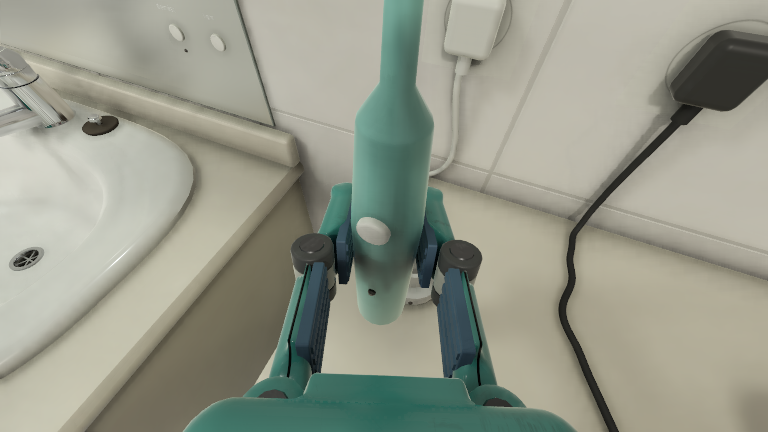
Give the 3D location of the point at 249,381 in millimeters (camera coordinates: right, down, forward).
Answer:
(-252, 310, 541)

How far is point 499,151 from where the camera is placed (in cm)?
29.8

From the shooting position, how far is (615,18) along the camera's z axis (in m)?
0.192

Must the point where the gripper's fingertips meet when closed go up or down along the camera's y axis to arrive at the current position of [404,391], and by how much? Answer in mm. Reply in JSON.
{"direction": "down", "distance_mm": 31}

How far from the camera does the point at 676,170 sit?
0.808 feet

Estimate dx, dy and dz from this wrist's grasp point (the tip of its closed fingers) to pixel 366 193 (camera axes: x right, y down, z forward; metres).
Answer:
(-0.006, -0.010, -0.048)

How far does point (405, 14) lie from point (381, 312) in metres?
0.137

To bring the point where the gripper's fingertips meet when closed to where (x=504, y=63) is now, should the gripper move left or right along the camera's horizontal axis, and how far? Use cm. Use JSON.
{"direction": "right", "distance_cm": 9.8}

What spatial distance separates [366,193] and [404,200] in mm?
12

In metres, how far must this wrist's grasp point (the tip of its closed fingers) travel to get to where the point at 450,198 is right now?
0.215

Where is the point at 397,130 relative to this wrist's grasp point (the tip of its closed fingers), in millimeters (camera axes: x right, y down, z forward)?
(2, -24, -65)

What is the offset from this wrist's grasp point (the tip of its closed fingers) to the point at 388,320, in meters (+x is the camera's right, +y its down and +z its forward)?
(0.002, 0.059, 0.034)

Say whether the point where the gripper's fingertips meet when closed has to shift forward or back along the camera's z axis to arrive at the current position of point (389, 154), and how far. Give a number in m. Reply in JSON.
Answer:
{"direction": "back", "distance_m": 0.061}

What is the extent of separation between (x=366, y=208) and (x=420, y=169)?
2.2 centimetres

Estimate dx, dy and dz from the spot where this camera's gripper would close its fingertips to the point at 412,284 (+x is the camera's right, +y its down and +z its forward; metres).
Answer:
(0.024, 0.056, 0.112)

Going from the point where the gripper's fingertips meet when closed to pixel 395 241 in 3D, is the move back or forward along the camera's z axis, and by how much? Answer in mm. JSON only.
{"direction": "back", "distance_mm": 33}

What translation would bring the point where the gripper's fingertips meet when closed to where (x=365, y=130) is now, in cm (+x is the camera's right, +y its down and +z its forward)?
(-0.6, -2.5, -6.2)

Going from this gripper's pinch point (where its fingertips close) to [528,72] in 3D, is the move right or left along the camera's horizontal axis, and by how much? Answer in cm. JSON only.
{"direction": "right", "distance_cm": 11.7}

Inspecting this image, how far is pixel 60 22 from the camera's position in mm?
408

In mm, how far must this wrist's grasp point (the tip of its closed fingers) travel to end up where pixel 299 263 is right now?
50
